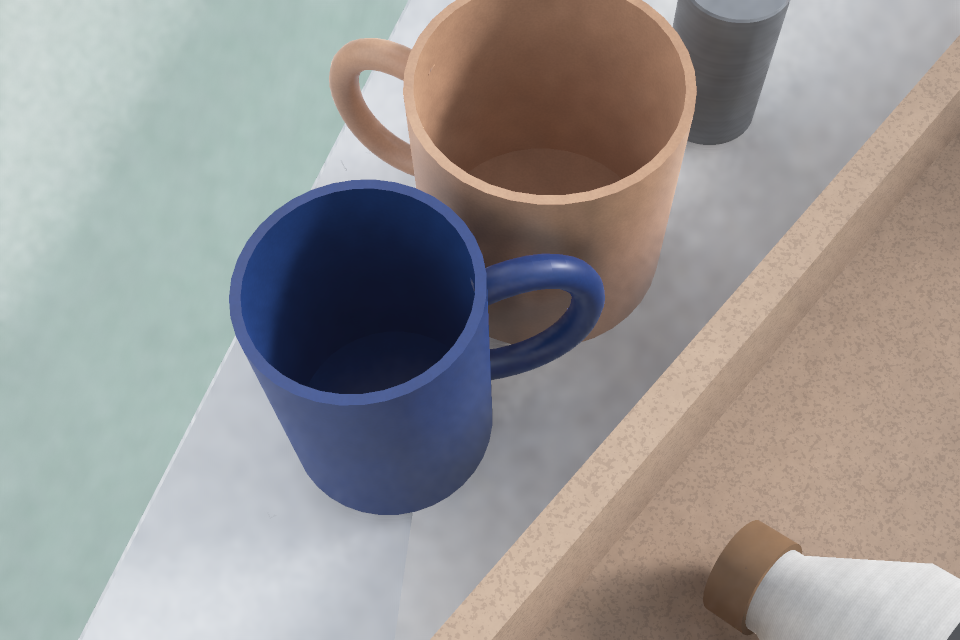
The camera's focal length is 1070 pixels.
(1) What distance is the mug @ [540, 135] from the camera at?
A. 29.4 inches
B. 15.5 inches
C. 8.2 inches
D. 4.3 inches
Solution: B
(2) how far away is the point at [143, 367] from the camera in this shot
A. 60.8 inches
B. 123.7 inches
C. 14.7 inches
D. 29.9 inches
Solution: D
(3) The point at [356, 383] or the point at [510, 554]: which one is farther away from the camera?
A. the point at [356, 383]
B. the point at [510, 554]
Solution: A
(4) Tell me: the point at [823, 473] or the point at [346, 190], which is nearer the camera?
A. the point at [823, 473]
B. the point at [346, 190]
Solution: B
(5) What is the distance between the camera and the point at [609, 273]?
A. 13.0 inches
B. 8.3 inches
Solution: A
